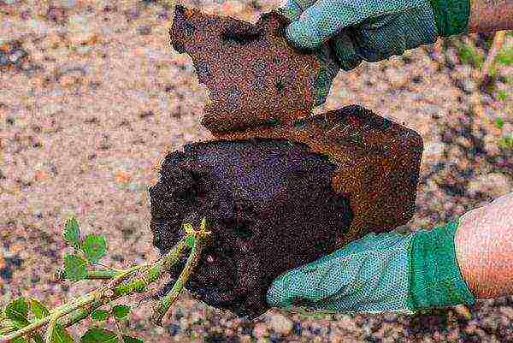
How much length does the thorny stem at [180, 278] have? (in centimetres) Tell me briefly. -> I make the thorny stem at [180, 278] about 13 cm.
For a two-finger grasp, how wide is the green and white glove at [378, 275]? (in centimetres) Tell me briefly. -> About 9 cm, judging by the image.
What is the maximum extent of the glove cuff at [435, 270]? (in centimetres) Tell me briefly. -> around 9 cm
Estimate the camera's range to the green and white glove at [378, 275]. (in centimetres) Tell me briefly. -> Looks like 123 cm.
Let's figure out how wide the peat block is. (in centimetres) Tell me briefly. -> roughly 17 cm
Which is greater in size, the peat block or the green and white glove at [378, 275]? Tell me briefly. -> The peat block is the bigger object.
